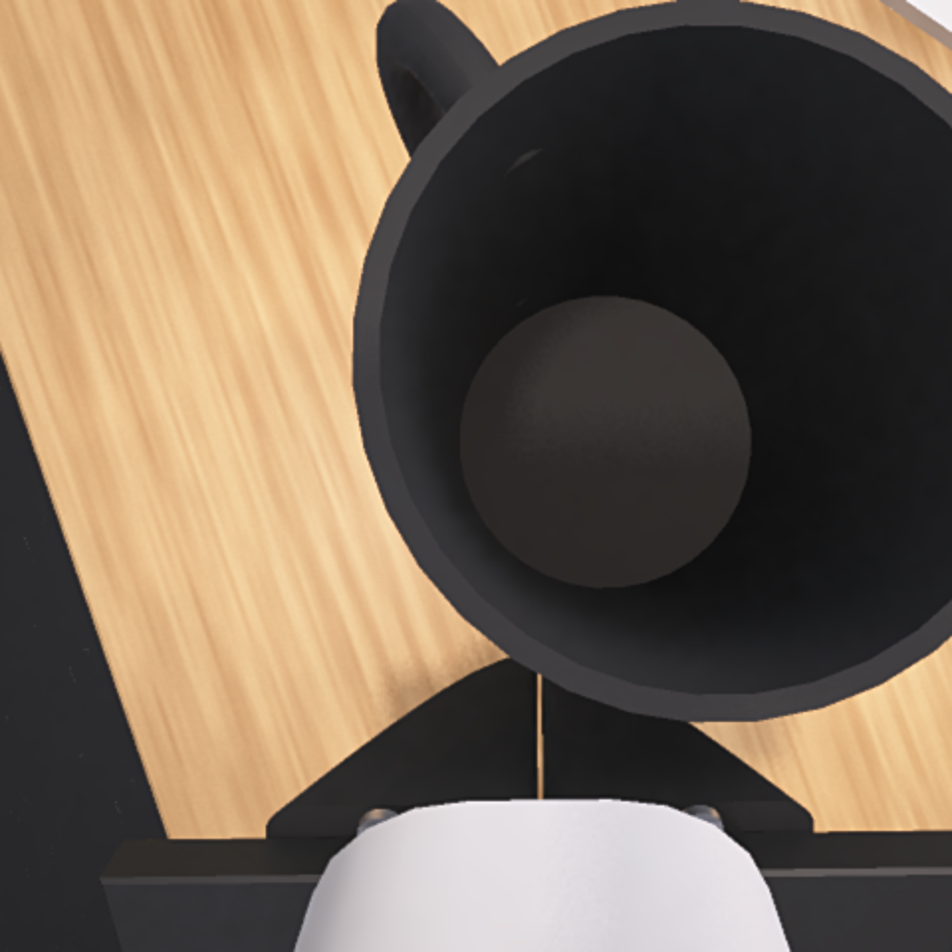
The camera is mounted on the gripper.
How far would my fingertips travel in a straight line to get to the mug near [705, 352], in centimeters? Reply in plain English.
From the fingertips, the distance to the mug near [705, 352] comes to 10.0 centimeters.
Needed: the hand-frame displacement taking the fingertips to pixel [227, 774]. (in centimeters) Reply in plain English.
Using the gripper's own axes, the move from the fingertips to pixel [227, 774] is 7.9 centimeters left, 5.5 centimeters down and 3.8 centimeters forward.
